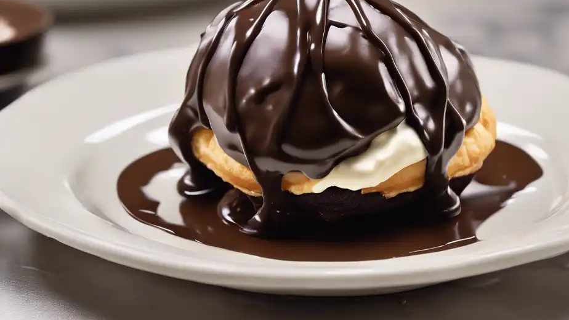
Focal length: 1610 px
I want to know how far the white cream filling is from the camera. I need it in cm. A rough figure will do. 39
